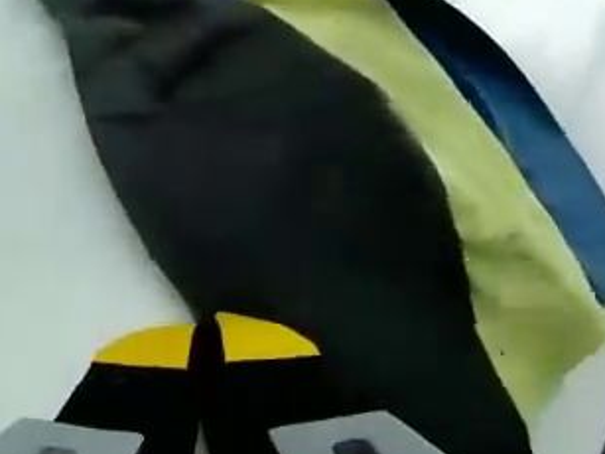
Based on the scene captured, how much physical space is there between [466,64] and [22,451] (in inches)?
10.64

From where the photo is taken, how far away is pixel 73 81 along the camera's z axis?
156 mm

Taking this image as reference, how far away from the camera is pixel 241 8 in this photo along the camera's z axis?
0.161 m

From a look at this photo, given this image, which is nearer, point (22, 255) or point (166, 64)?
point (22, 255)

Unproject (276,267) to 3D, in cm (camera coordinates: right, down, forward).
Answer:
(-0.8, 1.3, 13.2)

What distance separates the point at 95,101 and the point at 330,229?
0.108 m

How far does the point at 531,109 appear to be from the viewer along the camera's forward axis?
0.227 meters

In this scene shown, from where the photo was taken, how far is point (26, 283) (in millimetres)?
119

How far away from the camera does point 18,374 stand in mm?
104

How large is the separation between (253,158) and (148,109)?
48mm

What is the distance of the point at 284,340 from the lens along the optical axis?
0.101m

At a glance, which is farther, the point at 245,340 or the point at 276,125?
the point at 276,125

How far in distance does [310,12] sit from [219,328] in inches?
7.18

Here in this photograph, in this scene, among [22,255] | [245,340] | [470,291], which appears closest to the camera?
[245,340]

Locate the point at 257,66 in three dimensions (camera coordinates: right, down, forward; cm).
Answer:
(-1.6, -6.1, 15.2)

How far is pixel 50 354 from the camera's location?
0.364 ft

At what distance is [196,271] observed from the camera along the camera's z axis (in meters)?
0.132

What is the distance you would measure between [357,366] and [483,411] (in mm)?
49

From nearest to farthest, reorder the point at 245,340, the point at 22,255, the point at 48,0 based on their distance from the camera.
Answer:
the point at 245,340 < the point at 22,255 < the point at 48,0

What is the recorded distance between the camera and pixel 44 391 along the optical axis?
4.12 inches

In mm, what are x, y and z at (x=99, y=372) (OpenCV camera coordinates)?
(-41, 34, 80)

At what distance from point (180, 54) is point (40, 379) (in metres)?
0.134
